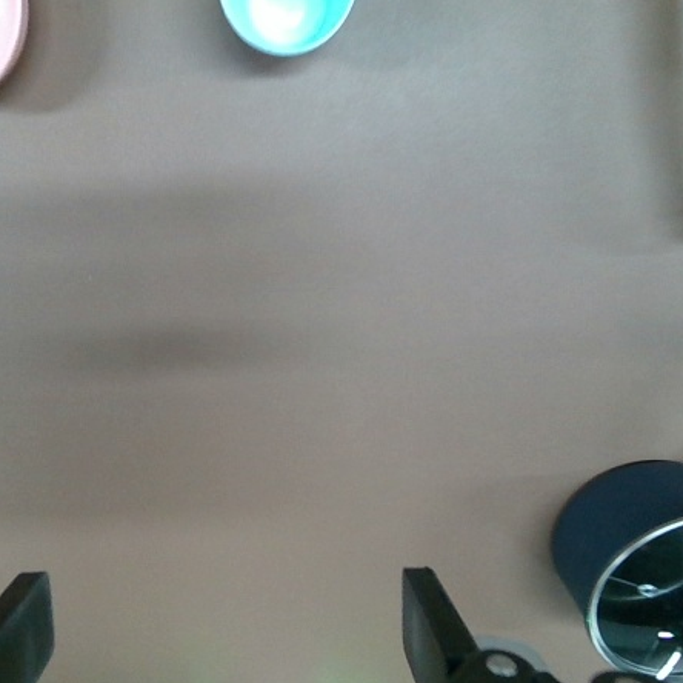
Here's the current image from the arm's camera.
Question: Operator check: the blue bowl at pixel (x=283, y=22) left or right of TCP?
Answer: That's right.

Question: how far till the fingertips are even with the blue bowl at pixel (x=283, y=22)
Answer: Approx. 266 millimeters.

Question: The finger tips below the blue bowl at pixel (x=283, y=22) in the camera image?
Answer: Yes.

